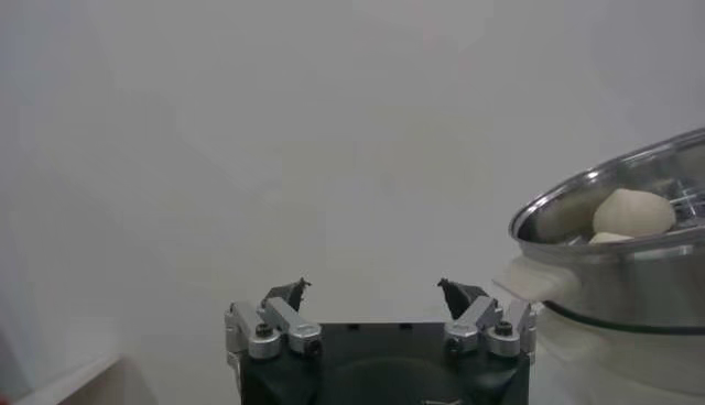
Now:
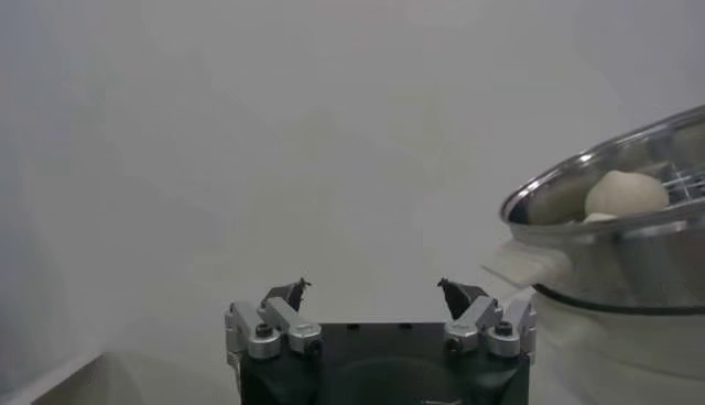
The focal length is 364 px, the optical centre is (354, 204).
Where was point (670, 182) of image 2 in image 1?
[676, 199]
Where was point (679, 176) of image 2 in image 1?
[685, 194]
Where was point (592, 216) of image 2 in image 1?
[599, 235]
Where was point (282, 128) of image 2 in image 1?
[295, 140]
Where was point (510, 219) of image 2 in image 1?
[519, 236]
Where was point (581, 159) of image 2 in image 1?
[588, 175]
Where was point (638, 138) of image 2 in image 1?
[644, 156]
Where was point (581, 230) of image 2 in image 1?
[588, 250]
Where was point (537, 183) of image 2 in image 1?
[545, 199]
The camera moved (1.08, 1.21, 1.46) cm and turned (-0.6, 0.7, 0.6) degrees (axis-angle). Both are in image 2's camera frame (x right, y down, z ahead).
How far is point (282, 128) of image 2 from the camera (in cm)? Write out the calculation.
Same point in image 1: (295, 140)
Lens distortion: small
With the camera's turn undone = (295, 140) rotated by (0.6, -0.7, -0.6) degrees = (290, 137)
Disparity in y = 137 − 128 = 9 px, too small to triangulate
Depth ≈ 60.6 cm
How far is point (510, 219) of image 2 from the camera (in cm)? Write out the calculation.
Same point in image 1: (519, 236)
Lens distortion: small
With the camera's turn undone = (519, 236) rotated by (0.6, -0.7, -0.6) degrees = (514, 230)
Disparity in y = 230 − 219 = 11 px
Pixels from centre = 230 − 204 = 26 px
Depth = (focal length × move down − pixels from centre × move ahead) / disparity = (364 × 1.21 − 26 × 1.46) / 11 = (440.44 − 37.96) / 11 = 402.48 / 11 = 36.6 cm
